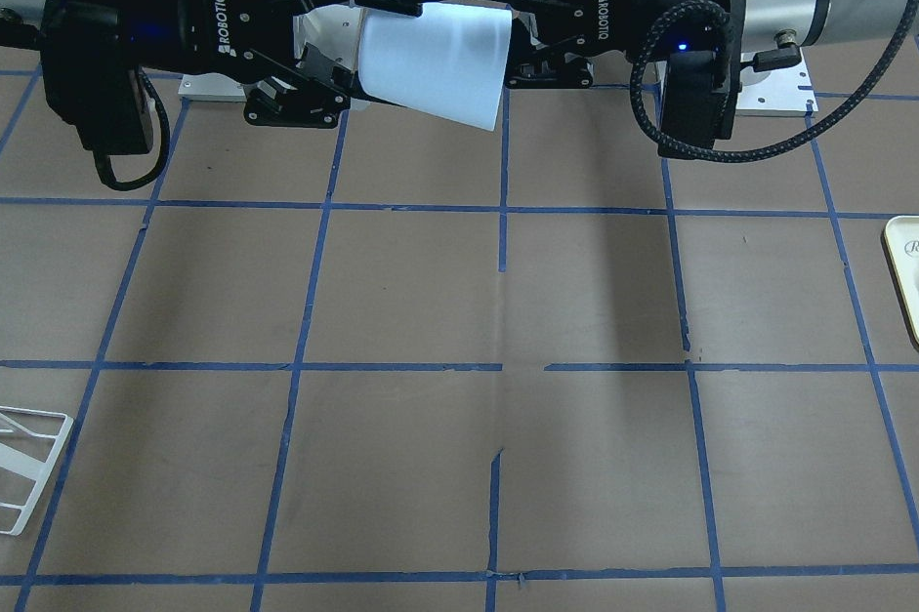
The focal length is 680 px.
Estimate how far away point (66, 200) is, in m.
0.941
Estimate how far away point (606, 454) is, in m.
0.801
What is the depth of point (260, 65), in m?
0.409
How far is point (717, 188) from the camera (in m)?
1.004
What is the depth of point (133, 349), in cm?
83.8
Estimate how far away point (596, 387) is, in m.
0.842
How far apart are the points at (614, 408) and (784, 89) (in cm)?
60.1
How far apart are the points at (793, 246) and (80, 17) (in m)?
0.858
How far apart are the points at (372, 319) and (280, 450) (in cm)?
18.8
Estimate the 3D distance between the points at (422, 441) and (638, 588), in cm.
29.2
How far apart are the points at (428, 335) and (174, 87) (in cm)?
58.8
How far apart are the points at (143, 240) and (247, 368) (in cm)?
25.1
